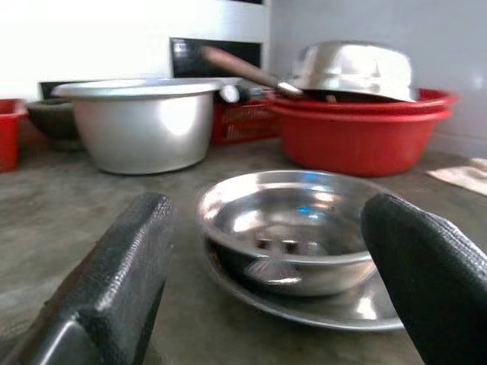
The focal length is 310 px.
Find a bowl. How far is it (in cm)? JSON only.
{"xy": [377, 70], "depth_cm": 42.5}
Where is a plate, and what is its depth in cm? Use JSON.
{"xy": [327, 309], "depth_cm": 18.9}
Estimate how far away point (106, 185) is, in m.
0.42
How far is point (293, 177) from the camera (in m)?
0.29
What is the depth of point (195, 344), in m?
0.18
